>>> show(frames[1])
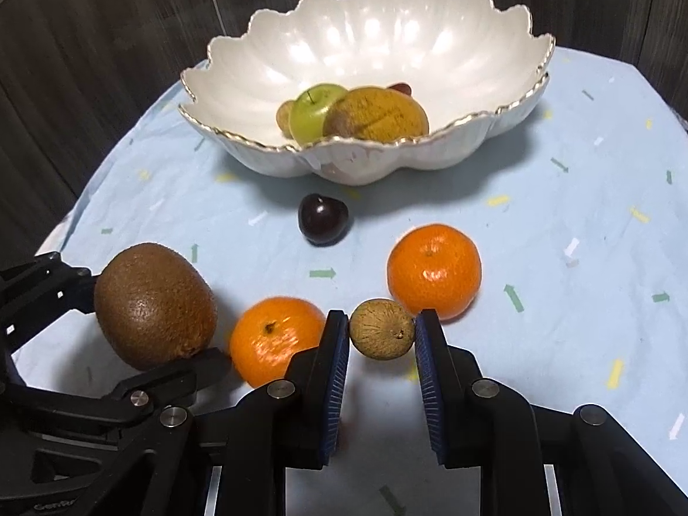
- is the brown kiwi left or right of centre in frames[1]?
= left
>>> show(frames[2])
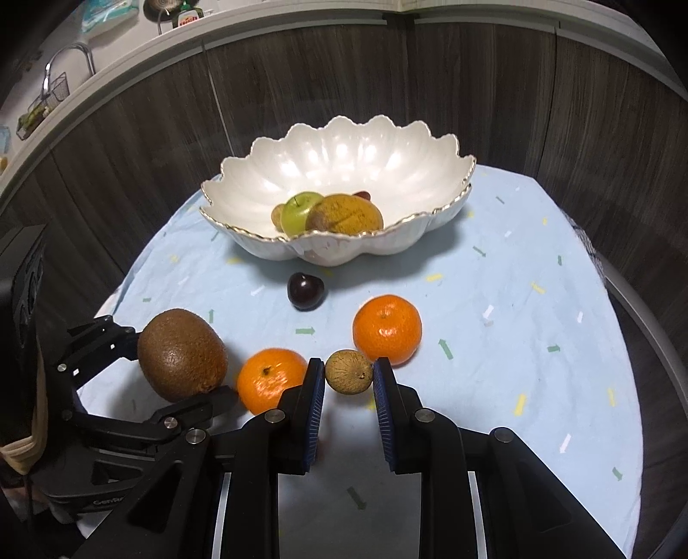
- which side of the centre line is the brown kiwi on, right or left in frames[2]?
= left
